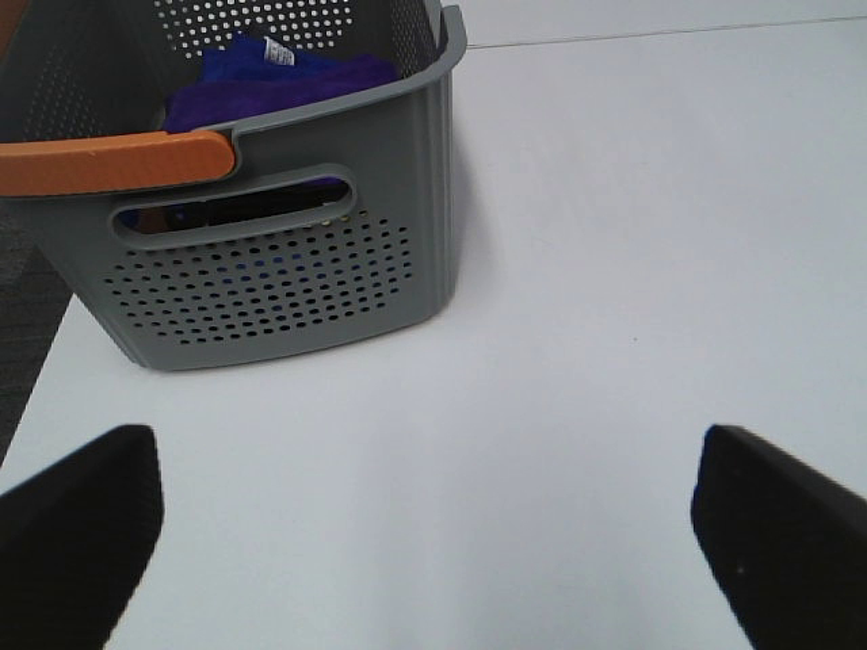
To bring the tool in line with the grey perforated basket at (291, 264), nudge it left.
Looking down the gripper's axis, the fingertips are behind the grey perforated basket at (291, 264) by 256 millimeters.
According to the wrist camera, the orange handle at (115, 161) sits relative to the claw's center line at 23 millimeters up.
